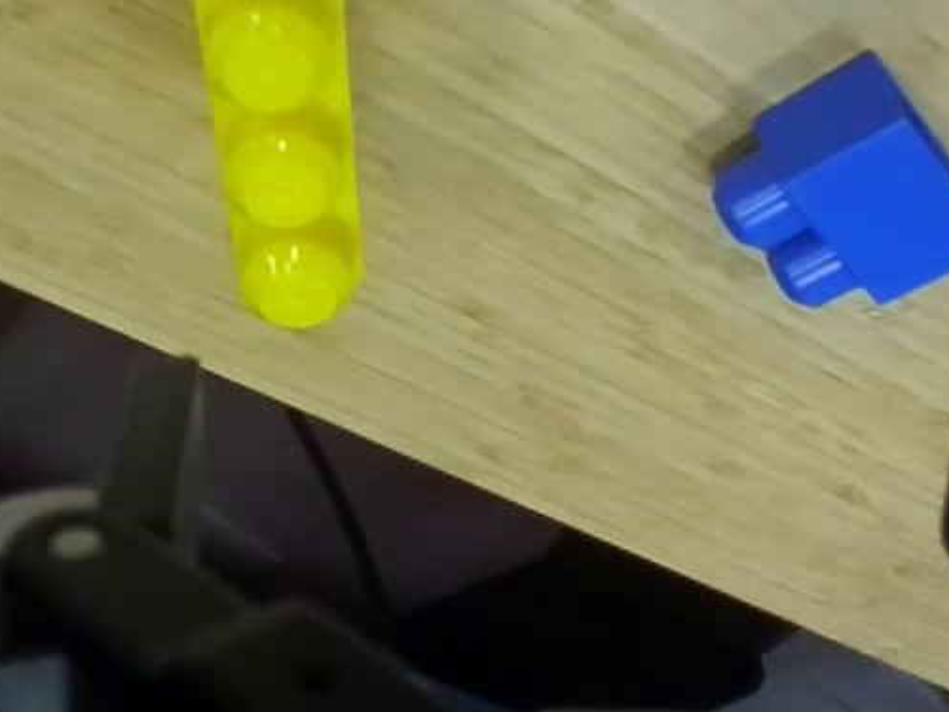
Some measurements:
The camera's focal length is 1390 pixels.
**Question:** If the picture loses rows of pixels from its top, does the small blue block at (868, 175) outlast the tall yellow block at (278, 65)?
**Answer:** yes

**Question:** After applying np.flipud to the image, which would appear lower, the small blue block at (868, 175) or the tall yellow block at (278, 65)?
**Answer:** the tall yellow block

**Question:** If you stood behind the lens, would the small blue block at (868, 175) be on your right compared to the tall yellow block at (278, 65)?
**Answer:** yes

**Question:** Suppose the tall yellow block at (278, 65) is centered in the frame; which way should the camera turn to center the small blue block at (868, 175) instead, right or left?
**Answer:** right

